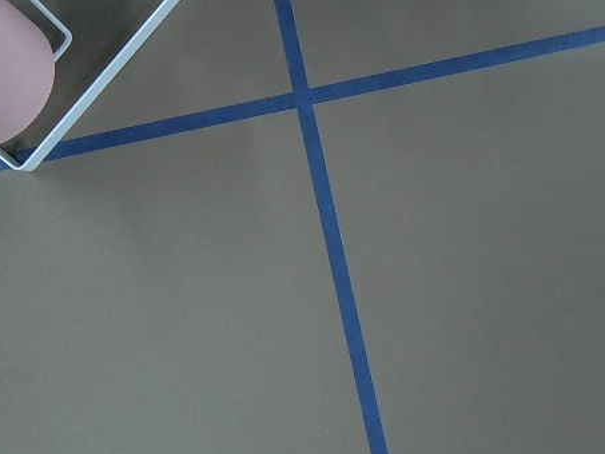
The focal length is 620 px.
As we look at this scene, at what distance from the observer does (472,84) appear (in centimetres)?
36.9

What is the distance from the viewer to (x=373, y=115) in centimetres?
37.1

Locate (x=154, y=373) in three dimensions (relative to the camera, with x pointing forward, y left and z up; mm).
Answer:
(378, 88, -87)

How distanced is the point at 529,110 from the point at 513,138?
0.020m

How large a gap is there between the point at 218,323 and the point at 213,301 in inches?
0.55

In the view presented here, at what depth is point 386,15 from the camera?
370 mm

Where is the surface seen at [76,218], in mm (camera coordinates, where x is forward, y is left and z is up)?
(379, 135, 5)

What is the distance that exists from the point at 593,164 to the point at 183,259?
0.253 metres

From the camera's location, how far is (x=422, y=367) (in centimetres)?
37.2

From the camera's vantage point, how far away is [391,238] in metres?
0.372

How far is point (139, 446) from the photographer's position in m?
0.379

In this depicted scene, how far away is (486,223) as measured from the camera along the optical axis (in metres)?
0.370

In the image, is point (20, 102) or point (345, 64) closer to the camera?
point (20, 102)

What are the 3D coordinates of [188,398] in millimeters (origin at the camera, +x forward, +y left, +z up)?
(378, 67, -102)

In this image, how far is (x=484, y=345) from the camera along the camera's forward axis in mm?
371

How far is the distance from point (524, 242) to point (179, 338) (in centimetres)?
21.4

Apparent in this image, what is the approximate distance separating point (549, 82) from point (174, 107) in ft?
0.748

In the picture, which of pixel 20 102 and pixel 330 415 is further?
pixel 330 415

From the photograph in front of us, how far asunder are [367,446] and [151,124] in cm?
23.2

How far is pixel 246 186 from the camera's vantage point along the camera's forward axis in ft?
1.230
